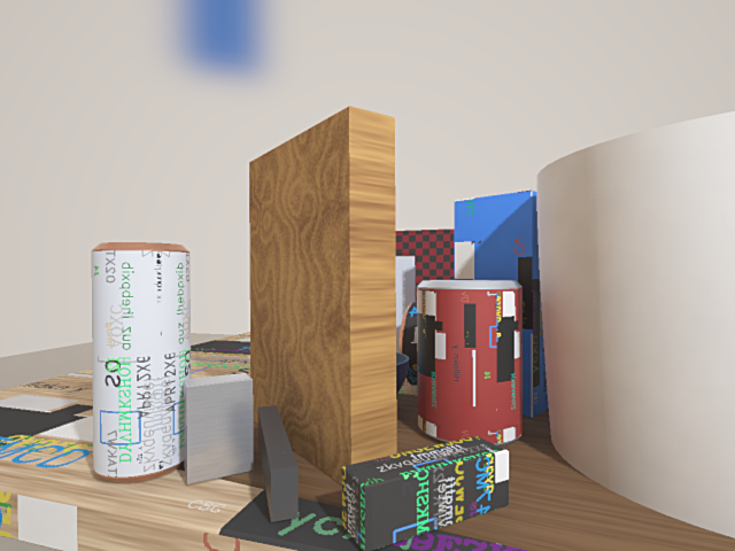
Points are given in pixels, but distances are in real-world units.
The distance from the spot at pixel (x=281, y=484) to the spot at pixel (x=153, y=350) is 0.105 meters.
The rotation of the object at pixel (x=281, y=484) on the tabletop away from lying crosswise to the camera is 73 degrees.
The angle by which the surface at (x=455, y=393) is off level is 90 degrees.
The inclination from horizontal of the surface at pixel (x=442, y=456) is 0 degrees.
